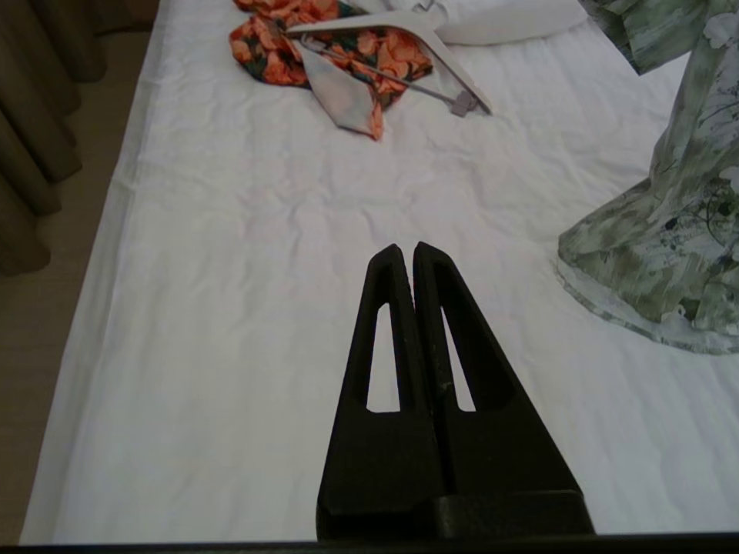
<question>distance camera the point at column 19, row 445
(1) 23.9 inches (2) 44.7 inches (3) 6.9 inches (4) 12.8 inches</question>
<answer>2</answer>
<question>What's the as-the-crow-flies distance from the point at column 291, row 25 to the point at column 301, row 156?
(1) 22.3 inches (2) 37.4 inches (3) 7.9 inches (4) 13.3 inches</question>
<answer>4</answer>
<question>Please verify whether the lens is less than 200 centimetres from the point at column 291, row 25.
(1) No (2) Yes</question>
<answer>2</answer>
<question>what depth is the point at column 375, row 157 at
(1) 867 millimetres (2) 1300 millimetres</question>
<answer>1</answer>
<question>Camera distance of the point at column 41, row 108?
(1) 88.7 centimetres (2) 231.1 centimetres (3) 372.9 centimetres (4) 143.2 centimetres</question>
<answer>4</answer>
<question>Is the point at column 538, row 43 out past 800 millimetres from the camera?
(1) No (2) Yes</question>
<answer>2</answer>
